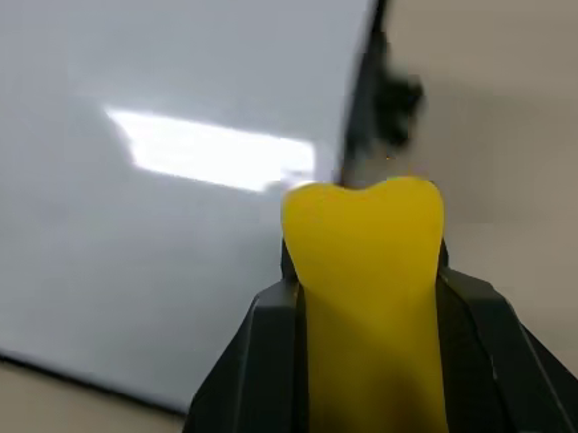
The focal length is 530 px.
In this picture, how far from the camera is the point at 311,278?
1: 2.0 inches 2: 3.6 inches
2
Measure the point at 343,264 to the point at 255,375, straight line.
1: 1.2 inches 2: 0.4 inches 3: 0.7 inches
1
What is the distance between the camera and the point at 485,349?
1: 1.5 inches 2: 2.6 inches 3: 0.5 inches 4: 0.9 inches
2
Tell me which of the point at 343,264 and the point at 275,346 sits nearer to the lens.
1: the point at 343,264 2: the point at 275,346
2
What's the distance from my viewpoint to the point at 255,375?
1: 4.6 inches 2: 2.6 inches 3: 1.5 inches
2
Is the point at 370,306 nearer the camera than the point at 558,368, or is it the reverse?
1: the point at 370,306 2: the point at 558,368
2
